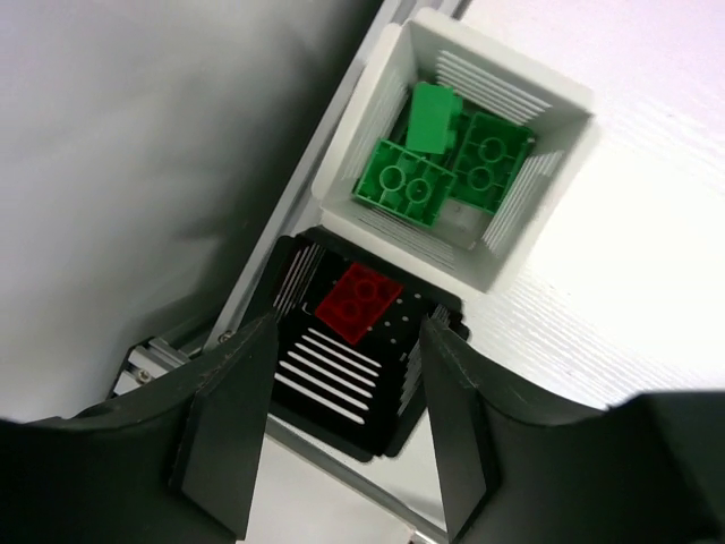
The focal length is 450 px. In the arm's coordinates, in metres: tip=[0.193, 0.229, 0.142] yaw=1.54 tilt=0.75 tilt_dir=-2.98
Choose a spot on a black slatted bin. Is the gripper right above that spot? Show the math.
Black slatted bin: pixel (356, 396)
Spot straight below the gripper: (388, 276)
Offset right in the image ≈ -0.011 m
Offset up in the image ≈ -0.055 m
Image right, in the arm's axes = (cos(yaw), sin(yaw)) = (cos(1.54), sin(1.54)) = (0.031, 1.000)
Image up, in the arm's axes = (-sin(yaw), cos(yaw)) = (-1.000, 0.031)
Move = offset right * image right + offset up * image up = -0.011 * (0.031, 1.000) + (-0.055) * (-1.000, 0.031) = (0.055, -0.013) m
New position = tip + move = (0.193, 0.229) + (0.055, -0.013) = (0.248, 0.216) m
Length of the move = sqrt(0.055^2 + (-0.013)^2) = 0.057 m
Lined up (within 0.02 m)? 0.057 >= 0.02, so no
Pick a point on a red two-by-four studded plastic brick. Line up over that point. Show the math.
Red two-by-four studded plastic brick: pixel (364, 294)
Spot straight below the gripper: (388, 276)
Offset right in the image ≈ -0.015 m
Offset up in the image ≈ -0.010 m
Image right, in the arm's axes = (cos(yaw), sin(yaw)) = (cos(1.54), sin(1.54)) = (0.031, 1.000)
Image up, in the arm's axes = (-sin(yaw), cos(yaw)) = (-1.000, 0.031)
Move = offset right * image right + offset up * image up = -0.015 * (0.031, 1.000) + (-0.010) * (-1.000, 0.031) = (0.010, -0.015) m
New position = tip + move = (0.193, 0.229) + (0.010, -0.015) = (0.203, 0.214) m
Length of the move = sqrt(0.010^2 + (-0.015)^2) = 0.018 m
Lined up before moving (within 0.02 m)? 0.018 < 0.02, so yes
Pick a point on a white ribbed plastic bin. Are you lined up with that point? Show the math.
White ribbed plastic bin: pixel (535, 93)
Spot straight below the gripper: (388, 276)
Offset right in the image ≈ 0.065 m
Offset up in the image ≈ 0.081 m
Image right, in the arm's axes = (cos(yaw), sin(yaw)) = (cos(1.54), sin(1.54)) = (0.031, 1.000)
Image up, in the arm's axes = (-sin(yaw), cos(yaw)) = (-1.000, 0.031)
Move = offset right * image right + offset up * image up = 0.065 * (0.031, 1.000) + 0.081 * (-1.000, 0.031) = (-0.079, 0.068) m
New position = tip + move = (0.193, 0.229) + (-0.079, 0.068) = (0.114, 0.297) m
Length of the move = sqrt((-0.079)^2 + 0.068^2) = 0.104 m
Lined up (within 0.02 m)? 0.104 >= 0.02, so no
